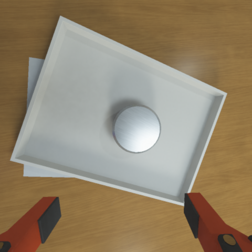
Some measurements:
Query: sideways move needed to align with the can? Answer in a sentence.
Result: It's 1.2 centimetres right.
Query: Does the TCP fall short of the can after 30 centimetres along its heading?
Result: Nope.
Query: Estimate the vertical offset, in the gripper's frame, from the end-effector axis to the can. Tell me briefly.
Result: Looks like 2.5 centimetres up.
